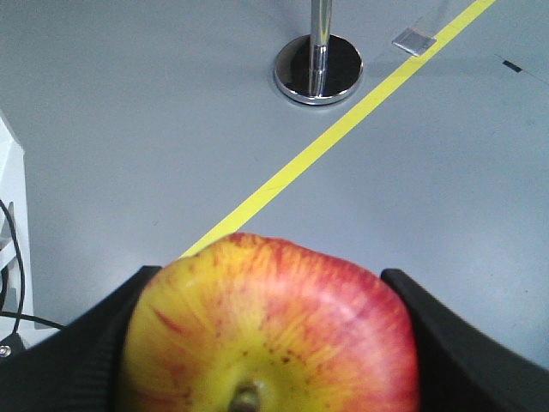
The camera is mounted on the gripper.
What's the range from the camera to the spot at column 262, row 82 in feet?
=> approximately 5.0 ft
What's the range from the camera to the spot at column 190, row 64 in feet?
=> approximately 5.2 ft
What's the range from the camera to the spot at column 206, row 46 in feet?
=> approximately 5.4 ft
What's the range from the camera to the spot at column 172, row 94 in feet?
=> approximately 5.0 ft
What's the range from the camera to the spot at column 386, row 302 in feet?
=> approximately 0.3 ft
